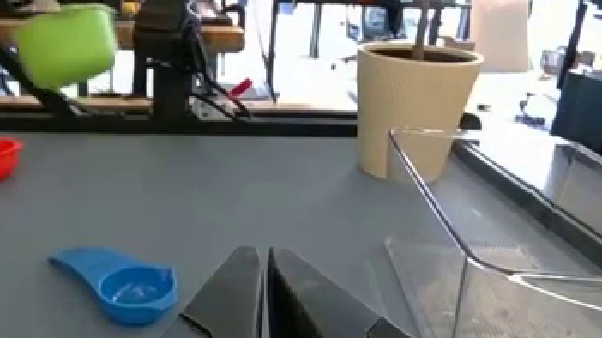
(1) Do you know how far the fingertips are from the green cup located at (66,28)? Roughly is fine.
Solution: 33 cm.
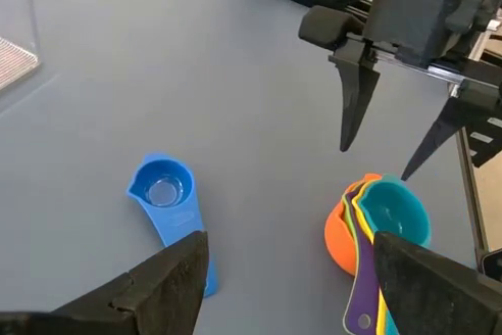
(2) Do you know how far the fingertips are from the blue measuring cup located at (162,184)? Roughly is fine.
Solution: 23 cm.
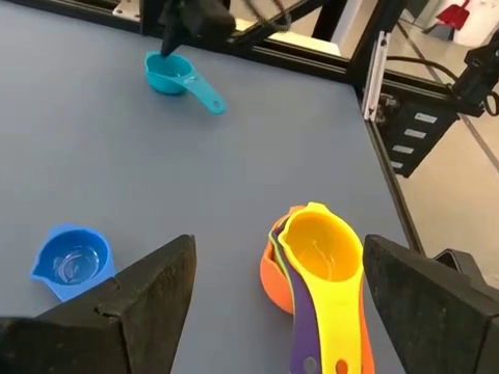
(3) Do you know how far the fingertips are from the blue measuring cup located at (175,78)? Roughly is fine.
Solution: 40 cm.
